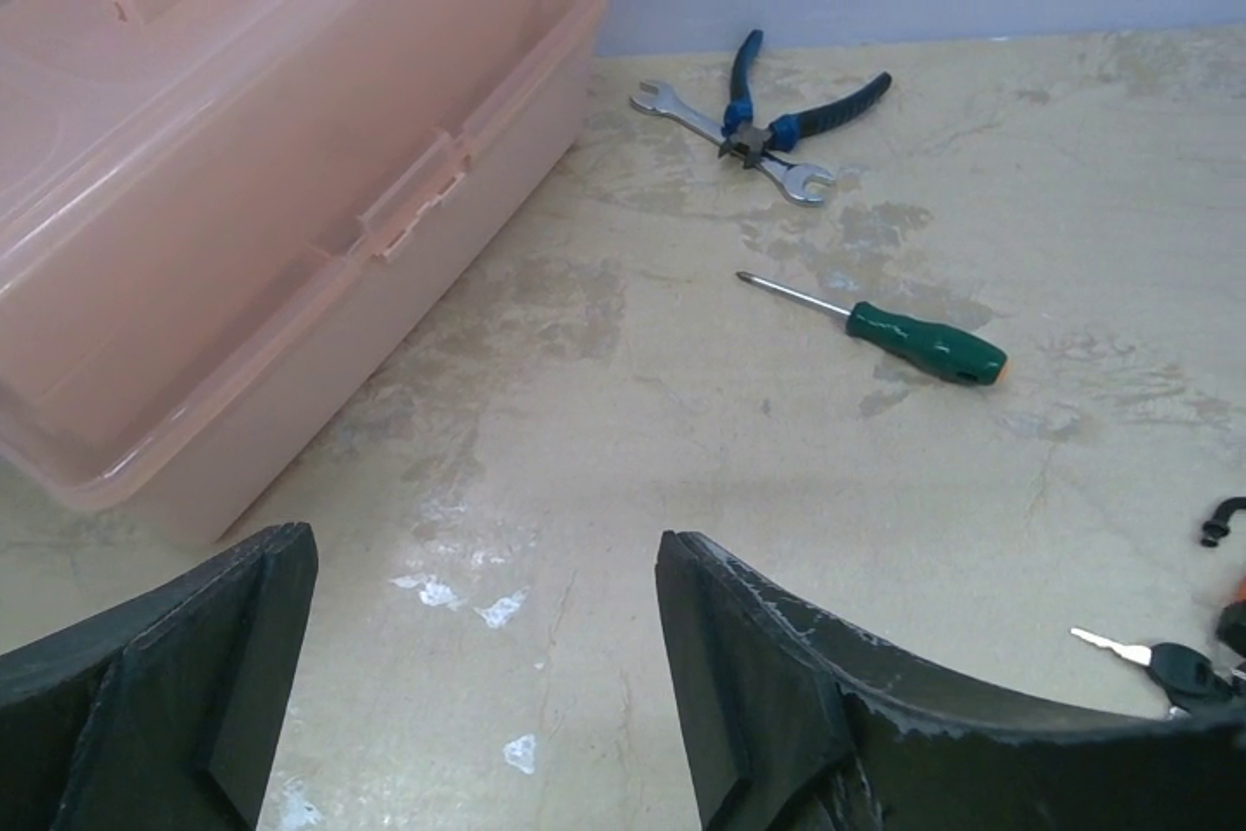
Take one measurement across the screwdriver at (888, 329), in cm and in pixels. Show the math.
Actual span ≈ 15.7 cm
Edges: (745, 272), (1002, 375)
Span in the image = √((1002 - 745)² + (375 - 272)²) = 277 px
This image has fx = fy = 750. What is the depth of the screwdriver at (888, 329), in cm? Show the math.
Distance = focal length × actual span / span in the image = 750 × 15.7 / 277 = 42.5 cm
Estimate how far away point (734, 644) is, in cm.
9.8
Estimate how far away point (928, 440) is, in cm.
41.5
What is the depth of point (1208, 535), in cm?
37.4
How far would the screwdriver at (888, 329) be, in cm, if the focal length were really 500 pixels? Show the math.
Distance = focal length × actual span / span in the image = 500 × 15.7 / 277 = 28.3 cm
